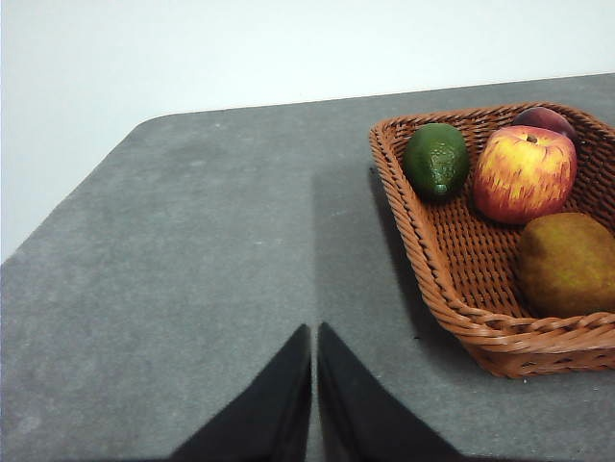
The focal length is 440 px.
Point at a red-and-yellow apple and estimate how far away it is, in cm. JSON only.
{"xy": [526, 166], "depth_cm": 30.3}
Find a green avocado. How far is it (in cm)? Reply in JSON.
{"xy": [436, 163], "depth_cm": 35.5}
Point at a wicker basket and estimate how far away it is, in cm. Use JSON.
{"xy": [462, 254], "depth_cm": 31.9}
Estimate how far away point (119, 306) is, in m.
0.319
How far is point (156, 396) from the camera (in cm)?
25.1
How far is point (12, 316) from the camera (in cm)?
32.0
